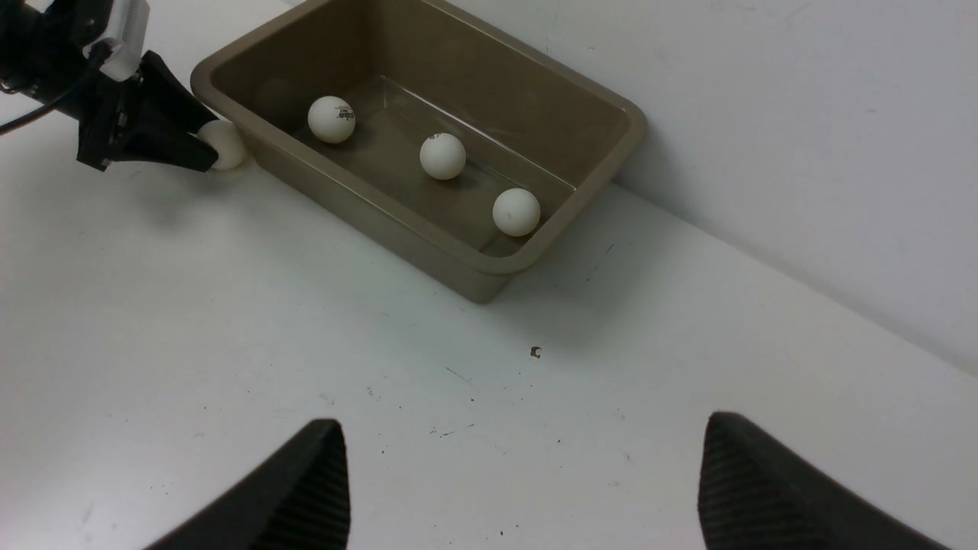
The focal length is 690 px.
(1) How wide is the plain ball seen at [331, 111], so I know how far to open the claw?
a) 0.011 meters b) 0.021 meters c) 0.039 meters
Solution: c)
